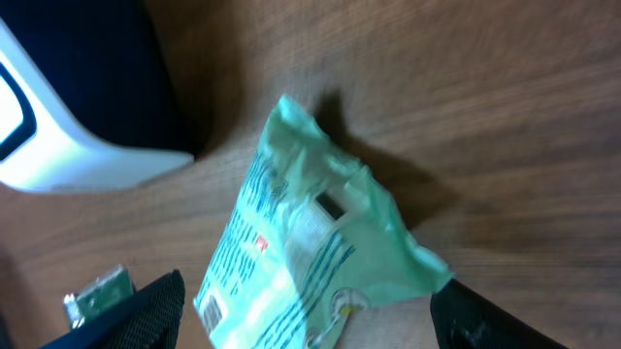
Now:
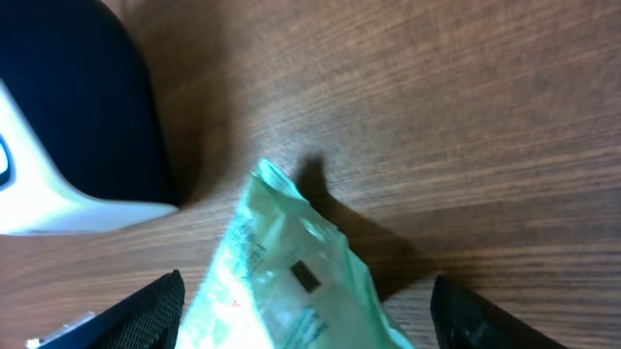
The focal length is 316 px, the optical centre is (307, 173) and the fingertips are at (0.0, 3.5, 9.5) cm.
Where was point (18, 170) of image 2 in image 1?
[37, 120]
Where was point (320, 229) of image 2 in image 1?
[342, 162]
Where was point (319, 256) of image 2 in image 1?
[343, 187]
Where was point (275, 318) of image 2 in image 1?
[301, 247]
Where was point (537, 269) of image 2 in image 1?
[560, 186]
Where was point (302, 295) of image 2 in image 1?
[329, 223]
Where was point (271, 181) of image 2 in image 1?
[291, 117]
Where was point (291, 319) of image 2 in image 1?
[318, 246]
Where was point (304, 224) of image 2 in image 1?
[326, 159]
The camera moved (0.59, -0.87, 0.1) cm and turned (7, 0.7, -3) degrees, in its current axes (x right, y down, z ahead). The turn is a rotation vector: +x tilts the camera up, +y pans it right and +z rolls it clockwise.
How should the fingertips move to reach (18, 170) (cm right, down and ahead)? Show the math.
In image 1: (37, 120)
Lens distortion: small
Without the rotation = (37, 120) rotated by (-7, -0.7, 3) degrees = (37, 145)
Disparity in y = 145 − 170 = -25 px
Pixels from centre = 145 − 173 = -28 px
Depth = (focal length × move down − pixels from centre × move ahead) / disparity = (316 × (-0.87) − (-28) × 0.1) / (-25) = (-274.92 − (-2.8)) / (-25) = -272.12 / (-25) = 10.9 cm
Right of the camera = (x − centre x) × depth / focal length = (18 − 307) × 10.9 / 316 = -10.0 cm
Down from the camera = (y − centre y) × depth / focal length = (170 − 173) × 10.9 / 316 = -0.1 cm
Offset = (right, down, depth) − fingertips = (-10.0, -0.1, 10.9) − (0.0, 3.5, 9.5) = (-10.0, -3.6, 1.4) cm
Would closing now pinch that exact spot? no
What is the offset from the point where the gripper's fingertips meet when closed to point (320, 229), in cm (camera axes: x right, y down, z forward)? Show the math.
In image 1: (342, 162)
Lens distortion: small
Without the rotation = (342, 162) rotated by (-7, -0.7, 3) degrees = (338, 202)
Disparity in y = 202 − 229 = -27 px
Pixels from centre = 202 − 173 = 29 px
Depth = (focal length × move down − pixels from centre × move ahead) / disparity = (316 × (-0.87) − 29 × 0.1) / (-27) = (-274.92 − 2.9) / (-27) = -277.82 / (-27) = 10.3 cm
Right of the camera = (x − centre x) × depth / focal length = (320 − 307) × 10.3 / 316 = 0.4 cm
Down from the camera = (y − centre y) × depth / focal length = (229 − 173) × 10.3 / 316 = 1.8 cm
Offset = (right, down, depth) − fingertips = (0.4, 1.8, 10.3) − (0.0, 3.5, 9.5) = (0.4, -1.7, 0.8) cm
Would closing now pinch that exact spot? maybe
